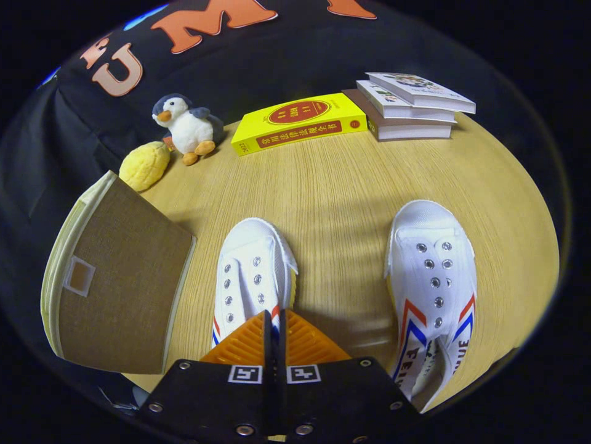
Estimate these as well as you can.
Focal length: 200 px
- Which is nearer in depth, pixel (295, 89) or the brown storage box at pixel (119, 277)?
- the brown storage box at pixel (119, 277)
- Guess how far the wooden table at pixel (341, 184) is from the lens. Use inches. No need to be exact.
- roughly 11in
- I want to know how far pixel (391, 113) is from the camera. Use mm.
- roughly 277mm
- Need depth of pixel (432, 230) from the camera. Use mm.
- roughly 160mm
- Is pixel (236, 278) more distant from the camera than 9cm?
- yes
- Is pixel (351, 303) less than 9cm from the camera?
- no
